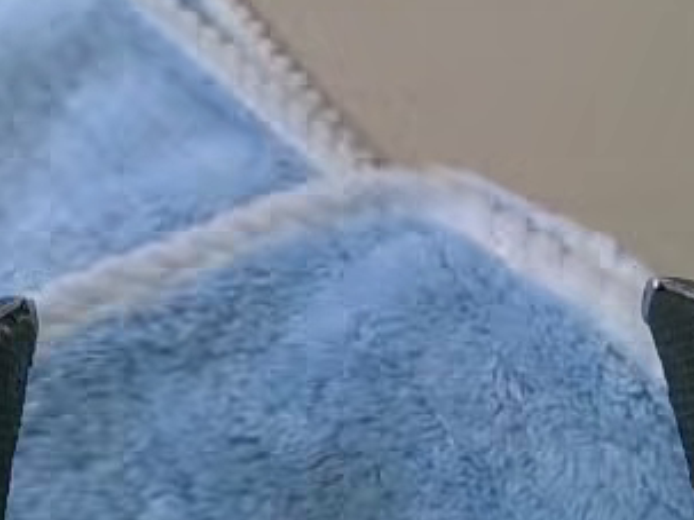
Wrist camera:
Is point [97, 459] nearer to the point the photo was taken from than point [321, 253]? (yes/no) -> Yes.
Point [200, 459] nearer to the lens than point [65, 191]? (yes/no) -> Yes.
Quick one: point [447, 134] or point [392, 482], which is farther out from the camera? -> point [447, 134]
